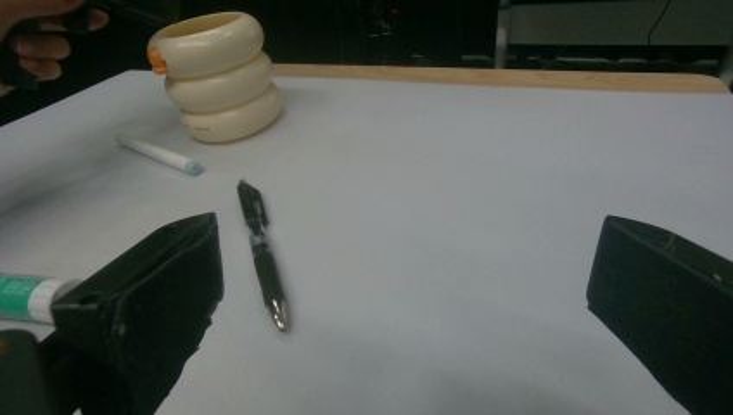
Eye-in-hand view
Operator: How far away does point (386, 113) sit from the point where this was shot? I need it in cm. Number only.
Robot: 36.5
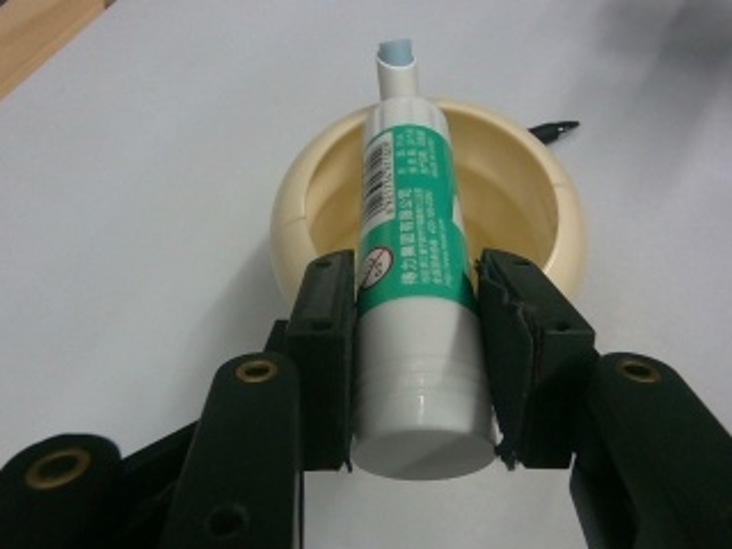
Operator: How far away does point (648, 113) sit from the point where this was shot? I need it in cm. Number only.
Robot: 29.7
